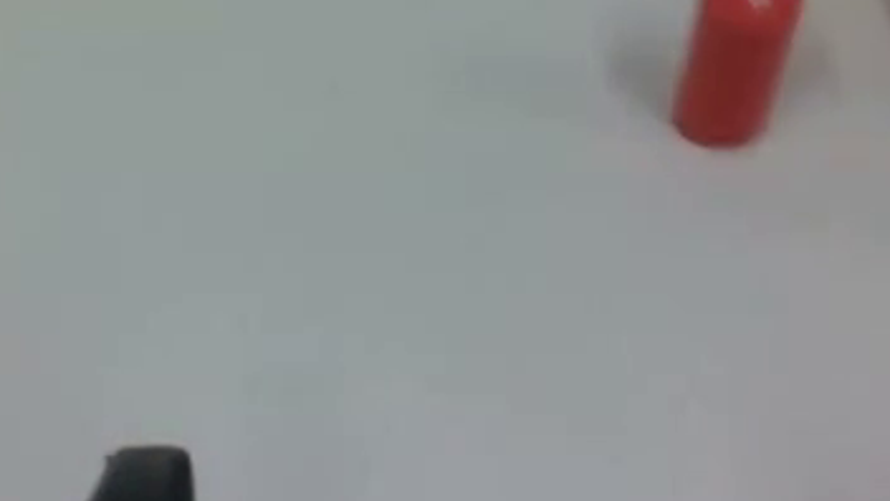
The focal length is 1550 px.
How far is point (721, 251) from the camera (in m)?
0.47
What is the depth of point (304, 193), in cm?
49.2
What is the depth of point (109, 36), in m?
0.54
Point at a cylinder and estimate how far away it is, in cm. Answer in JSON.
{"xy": [734, 54], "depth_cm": 46.2}
